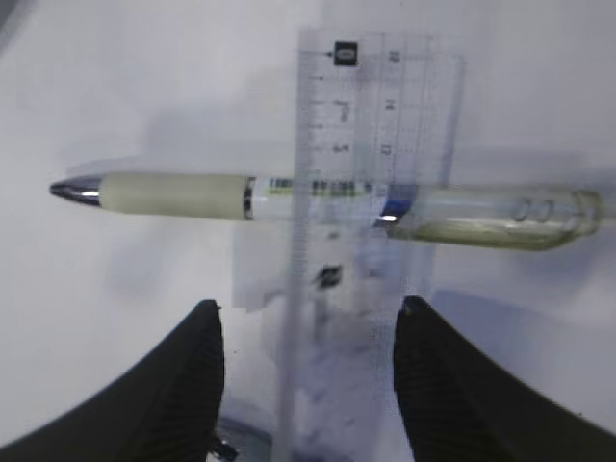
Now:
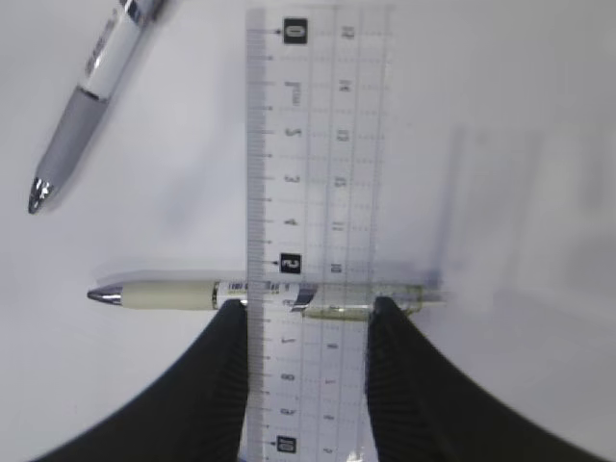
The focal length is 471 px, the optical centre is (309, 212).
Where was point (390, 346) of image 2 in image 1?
on the gripper
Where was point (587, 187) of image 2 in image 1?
out of view
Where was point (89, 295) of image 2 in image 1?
[52, 189]
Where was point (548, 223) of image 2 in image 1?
out of view
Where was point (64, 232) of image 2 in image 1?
[12, 90]
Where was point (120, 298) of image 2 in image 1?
[99, 196]
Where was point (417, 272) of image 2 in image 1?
[591, 171]
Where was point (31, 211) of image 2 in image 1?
out of view
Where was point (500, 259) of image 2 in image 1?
out of view
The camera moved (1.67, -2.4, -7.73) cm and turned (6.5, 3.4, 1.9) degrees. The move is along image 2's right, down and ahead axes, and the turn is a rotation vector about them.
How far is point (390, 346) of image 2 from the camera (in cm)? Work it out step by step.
In image 1: it moves with the camera, so can't triangulate
Depth ≈ 9.2 cm
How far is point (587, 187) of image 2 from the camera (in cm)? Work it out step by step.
In image 1: out of view, so can't triangulate
Depth ≈ 18.9 cm
